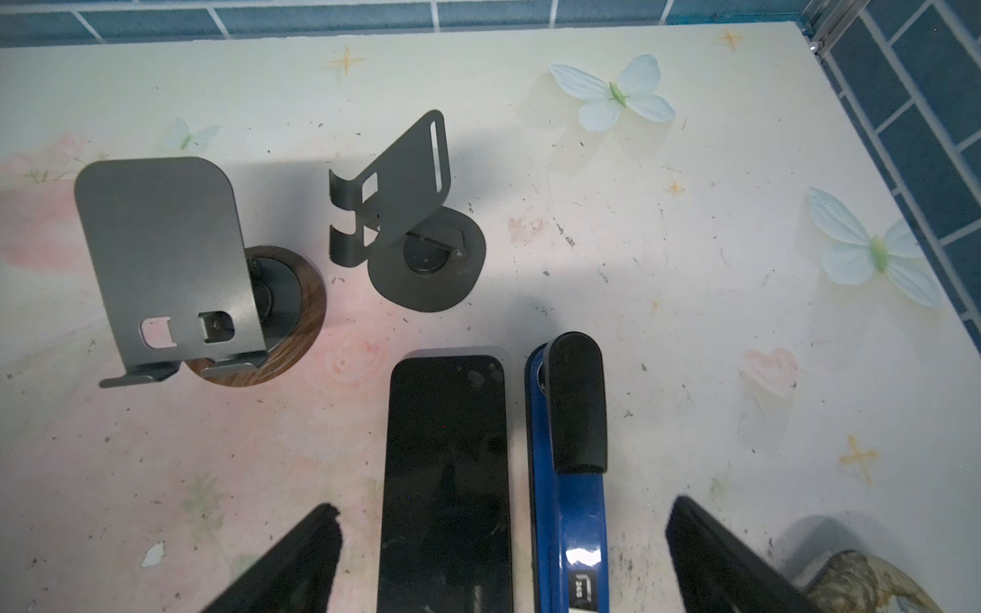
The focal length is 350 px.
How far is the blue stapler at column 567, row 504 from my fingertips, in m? 0.081 m.
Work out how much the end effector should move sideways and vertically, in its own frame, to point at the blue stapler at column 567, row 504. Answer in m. Right 0.034 m; down 0.057 m.
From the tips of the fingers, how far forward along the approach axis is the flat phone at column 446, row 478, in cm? 7.9 cm.
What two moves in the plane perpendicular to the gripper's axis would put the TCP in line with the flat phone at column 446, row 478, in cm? Left 2.8 cm; down 7.9 cm.
